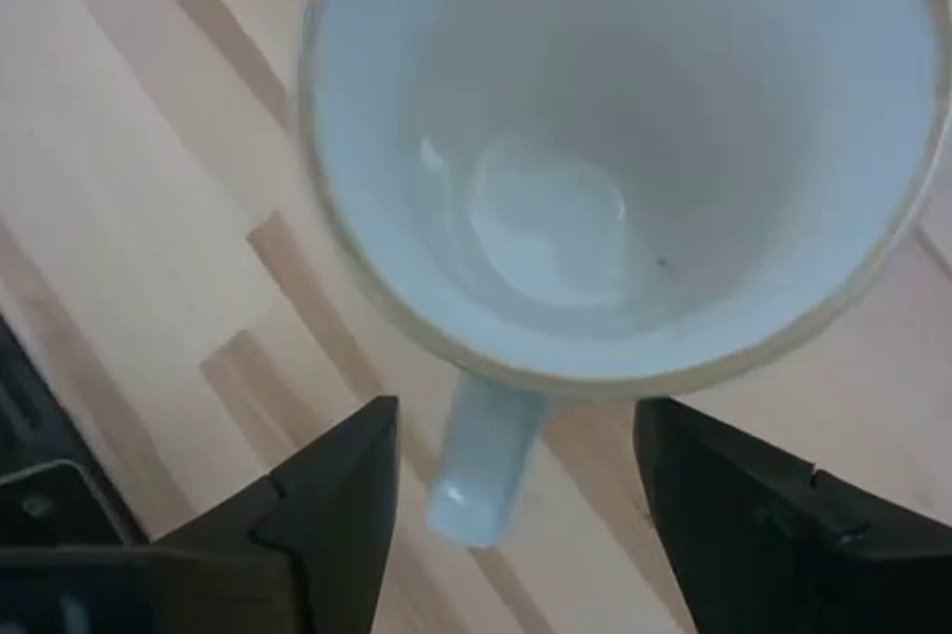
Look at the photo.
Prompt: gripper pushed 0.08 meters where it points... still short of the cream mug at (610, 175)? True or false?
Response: True

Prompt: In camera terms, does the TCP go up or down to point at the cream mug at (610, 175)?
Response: Up in the wrist-cam view.

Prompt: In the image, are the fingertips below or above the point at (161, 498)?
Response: In the image, the fingertips are above the point at (161, 498).

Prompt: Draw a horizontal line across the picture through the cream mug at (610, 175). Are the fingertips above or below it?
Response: The fingertips appear below the cream mug at (610, 175) in the picture.

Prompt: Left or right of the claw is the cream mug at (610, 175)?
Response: Right, no doubt.

